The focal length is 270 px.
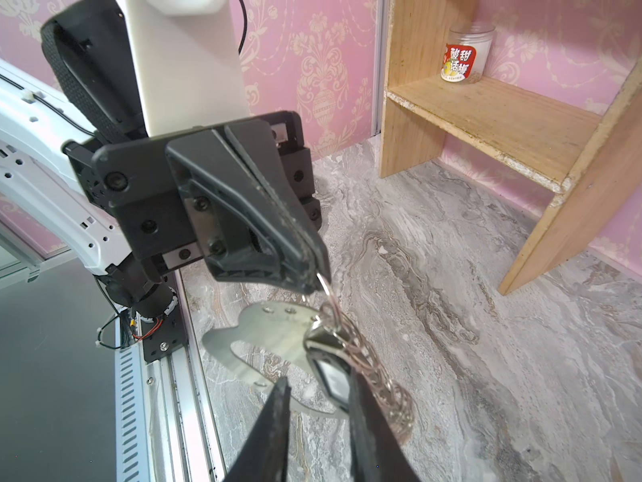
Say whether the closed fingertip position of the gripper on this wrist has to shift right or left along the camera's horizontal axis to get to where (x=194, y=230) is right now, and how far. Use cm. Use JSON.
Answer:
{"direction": "left", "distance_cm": 5.8}

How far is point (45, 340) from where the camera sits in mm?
505

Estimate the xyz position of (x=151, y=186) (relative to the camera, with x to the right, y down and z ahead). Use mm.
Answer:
(-72, -22, 114)

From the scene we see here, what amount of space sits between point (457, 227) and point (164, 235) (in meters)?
0.595

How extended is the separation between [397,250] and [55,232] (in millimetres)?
555

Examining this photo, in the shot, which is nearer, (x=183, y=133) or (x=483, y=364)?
(x=183, y=133)

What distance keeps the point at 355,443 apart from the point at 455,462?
0.382 metres

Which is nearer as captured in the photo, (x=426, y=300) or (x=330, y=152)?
(x=426, y=300)

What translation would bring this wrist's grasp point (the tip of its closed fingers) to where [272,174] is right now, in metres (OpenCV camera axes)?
(-0.016, -0.072, 0.006)

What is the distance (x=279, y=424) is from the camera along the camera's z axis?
0.076 metres

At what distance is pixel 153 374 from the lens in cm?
44.5

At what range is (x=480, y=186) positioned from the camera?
0.676 meters

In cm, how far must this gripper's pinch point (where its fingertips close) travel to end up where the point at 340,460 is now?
33.7

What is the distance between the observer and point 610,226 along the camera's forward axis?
507mm

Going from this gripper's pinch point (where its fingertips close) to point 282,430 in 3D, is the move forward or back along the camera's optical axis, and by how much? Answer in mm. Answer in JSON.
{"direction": "back", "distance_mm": 17}

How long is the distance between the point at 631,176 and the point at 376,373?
1.699 ft

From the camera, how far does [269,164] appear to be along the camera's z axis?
0.343 feet

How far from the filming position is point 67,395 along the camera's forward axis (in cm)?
43.5

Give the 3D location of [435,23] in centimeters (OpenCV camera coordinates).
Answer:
(22.6, -40.3, 52.9)

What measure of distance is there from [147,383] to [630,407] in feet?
2.253

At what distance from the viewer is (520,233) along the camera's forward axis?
56.8cm

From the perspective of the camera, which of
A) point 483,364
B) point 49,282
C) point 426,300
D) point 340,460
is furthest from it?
point 49,282

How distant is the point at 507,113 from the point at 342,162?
16.75 inches

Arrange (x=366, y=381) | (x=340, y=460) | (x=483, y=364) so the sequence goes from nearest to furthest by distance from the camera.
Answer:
(x=366, y=381) < (x=340, y=460) < (x=483, y=364)

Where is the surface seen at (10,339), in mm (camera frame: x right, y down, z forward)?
(-590, 174, 512)

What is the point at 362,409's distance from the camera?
7.4 centimetres

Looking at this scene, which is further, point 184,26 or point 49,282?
point 49,282
